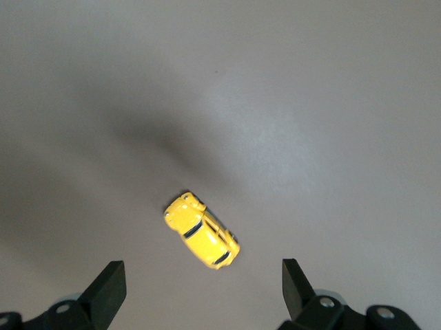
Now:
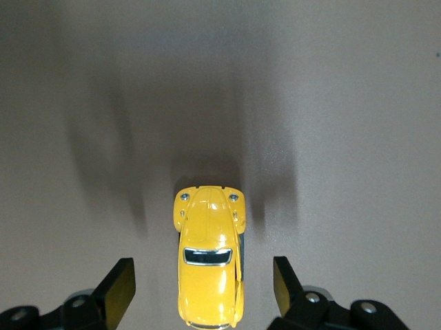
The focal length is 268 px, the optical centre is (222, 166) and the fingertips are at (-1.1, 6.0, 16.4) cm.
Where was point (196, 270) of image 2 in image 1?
[193, 238]
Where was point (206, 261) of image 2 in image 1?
[194, 231]
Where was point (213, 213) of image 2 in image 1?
[183, 211]
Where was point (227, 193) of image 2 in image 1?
[182, 197]
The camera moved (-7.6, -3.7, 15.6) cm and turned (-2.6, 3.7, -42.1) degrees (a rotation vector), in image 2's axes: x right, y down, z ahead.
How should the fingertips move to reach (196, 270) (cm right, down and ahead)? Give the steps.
Same point in image 1: (193, 238)
Lens distortion: small
Corrected for the turn = (193, 238) rotated by (2.6, -3.7, 42.1) degrees = (140, 183)
Parallax in y = 183 − 270 = -87 px
Pixels from centre = 183 − 166 = 17 px
Depth = (focal length × move down − pixels from centre × move ahead) / parallax = (268 × (-3.7) − 17 × 15.6) / (-87) = (-991.6 − 265.2) / (-87) = -1256.8 / (-87) = 14.4 cm
Right of the camera = (x − centre x) × depth / focal length = (196 − 222) × 14.4 / 268 = -1.4 cm
Down from the camera = (y − centre y) × depth / focal length = (270 − 166) × 14.4 / 268 = 5.6 cm
From the fingertips = (right, down, depth) − fingertips = (-1.4, 5.6, 14.4) − (-1.1, 6.0, 16.4) = (-0.3, -0.4, -2.0) cm
Between the fingers? yes
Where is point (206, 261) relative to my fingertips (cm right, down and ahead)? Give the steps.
Same point in image 1: (194, 231)
Lens distortion: small
Corrected for the turn = (194, 231) rotated by (2.6, -3.7, 42.1) degrees = (146, 178)
Parallax in y = 178 − 261 = -83 px
Pixels from centre = 178 − 166 = 12 px
Depth = (focal length × move down − pixels from centre × move ahead) / parallax = (268 × (-3.7) − 12 × 15.6) / (-83) = (-991.6 − 187.2) / (-83) = -1178.8 / (-83) = 14.2 cm
Right of the camera = (x − centre x) × depth / focal length = (206 − 222) × 14.2 / 268 = -0.8 cm
Down from the camera = (y − centre y) × depth / focal length = (261 − 166) × 14.2 / 268 = 5.0 cm
From the fingertips = (right, down, depth) − fingertips = (-0.8, 5.0, 14.2) − (-1.1, 6.0, 16.4) = (0.3, -1.0, -2.2) cm
Between the fingers? maybe
